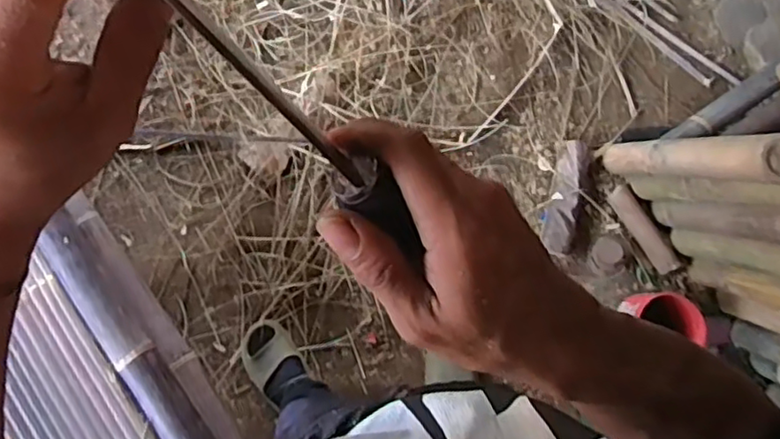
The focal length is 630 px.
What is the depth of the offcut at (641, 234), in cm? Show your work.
Edge pixels: (615, 187), (675, 271)
Actual size: about 24.4 cm
Apparent size = sqrt((675 - 615)^2 + (271 - 187)^2) = 103 px
Depth = focal length * actual size / apparent size = 630 * 24.4 / 103 = 149.2 cm
